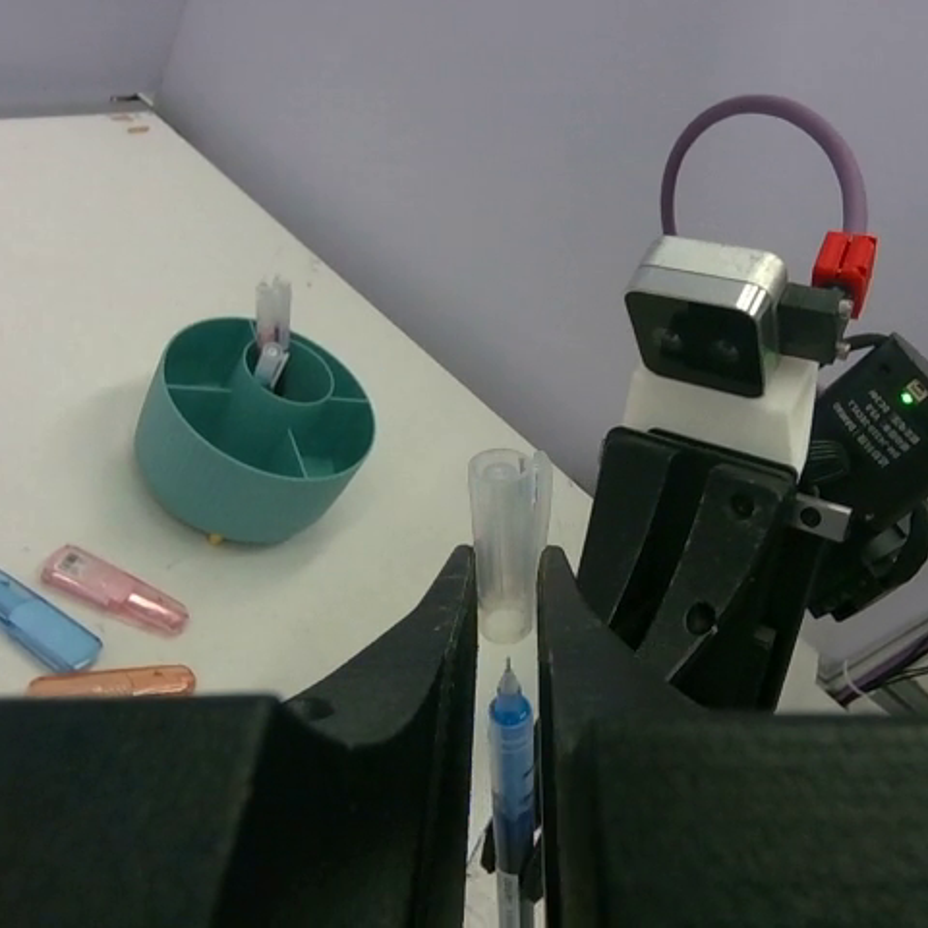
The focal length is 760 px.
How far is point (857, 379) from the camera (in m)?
0.272
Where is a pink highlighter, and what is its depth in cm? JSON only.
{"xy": [76, 571], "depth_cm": 44.3}
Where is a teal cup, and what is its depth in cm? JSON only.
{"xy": [234, 430], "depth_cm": 49.9}
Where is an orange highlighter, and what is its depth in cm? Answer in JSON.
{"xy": [171, 677], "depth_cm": 43.8}
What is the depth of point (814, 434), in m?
0.281
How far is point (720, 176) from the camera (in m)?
0.693
